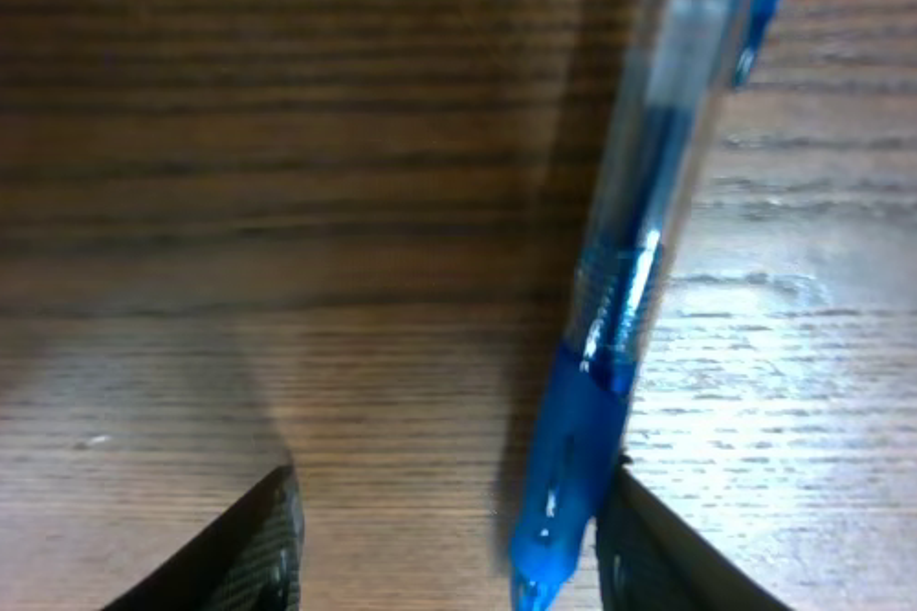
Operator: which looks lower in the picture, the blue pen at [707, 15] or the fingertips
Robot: the fingertips
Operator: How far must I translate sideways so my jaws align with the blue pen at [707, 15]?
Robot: right 2.7cm
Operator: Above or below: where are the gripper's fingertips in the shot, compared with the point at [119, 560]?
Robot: above
